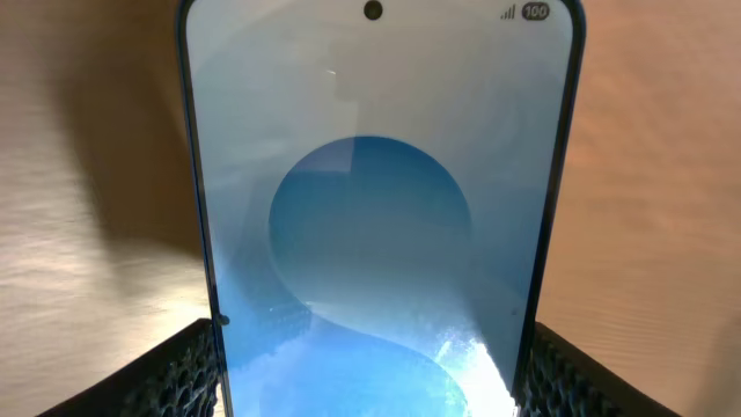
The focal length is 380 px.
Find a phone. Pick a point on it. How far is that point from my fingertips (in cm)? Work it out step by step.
Where the fingertips would meet: at (369, 342), depth ≈ 9.5 cm
Phone: at (379, 108), depth ≈ 7.4 cm
Forward = object depth - fingertip depth = 7.4 - 9.5 = -2.1 cm
Right of the fingertips ≈ 0.2 cm
Down from the fingertips ≈ -5.4 cm
Distance = √(forward² + right² + down²) = √((-2.1)² + 0.2² + (-5.4)²) = 5.8 cm
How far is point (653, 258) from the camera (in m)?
0.226
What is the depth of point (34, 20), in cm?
7.9
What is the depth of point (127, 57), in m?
0.087
